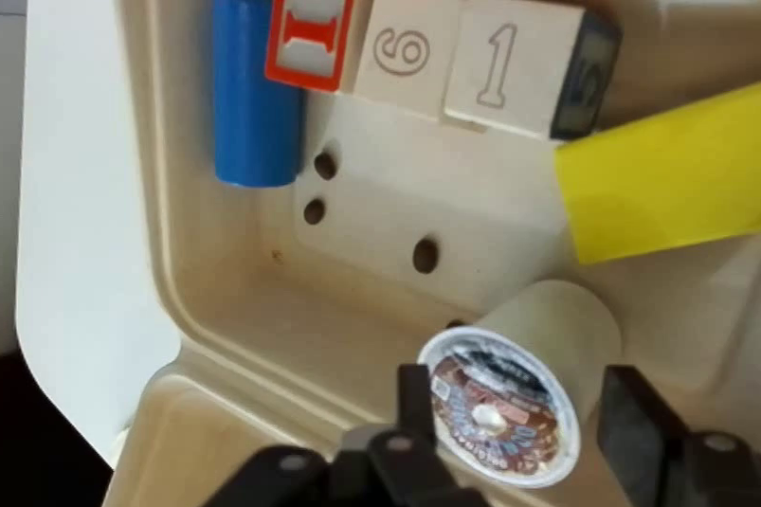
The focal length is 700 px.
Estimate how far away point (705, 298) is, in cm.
19.0
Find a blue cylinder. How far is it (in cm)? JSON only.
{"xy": [257, 105], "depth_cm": 23.6}
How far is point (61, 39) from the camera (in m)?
0.325
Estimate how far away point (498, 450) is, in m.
0.196
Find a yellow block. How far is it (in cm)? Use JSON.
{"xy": [742, 164], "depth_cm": 14.6}
